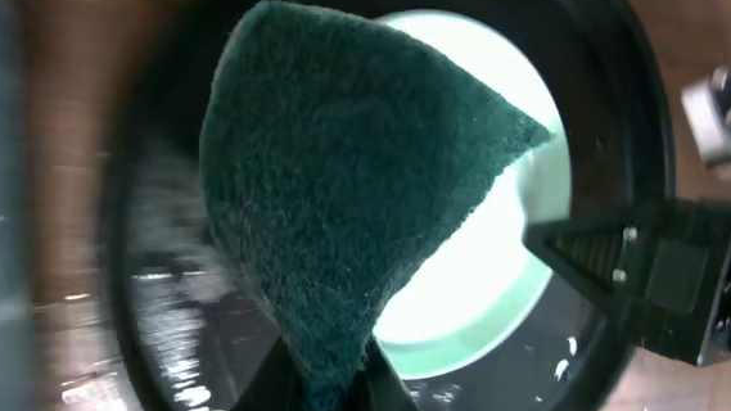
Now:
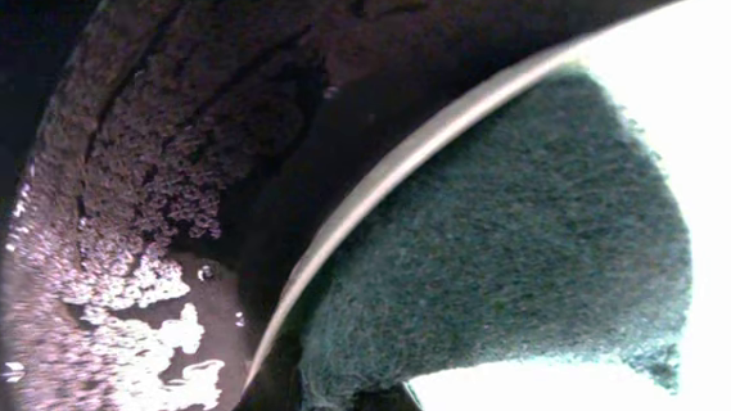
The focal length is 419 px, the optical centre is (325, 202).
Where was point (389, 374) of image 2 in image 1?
on the gripper
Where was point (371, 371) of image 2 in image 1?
on the gripper
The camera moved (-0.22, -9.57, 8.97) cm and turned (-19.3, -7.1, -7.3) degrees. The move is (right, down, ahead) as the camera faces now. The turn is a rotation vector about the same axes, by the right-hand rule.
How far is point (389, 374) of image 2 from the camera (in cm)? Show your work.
Match in image 1: it moves with the camera, so can't triangulate
Depth ≈ 7.5 cm
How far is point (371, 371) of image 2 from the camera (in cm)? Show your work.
Match in image 1: it moves with the camera, so can't triangulate
Depth ≈ 7.2 cm
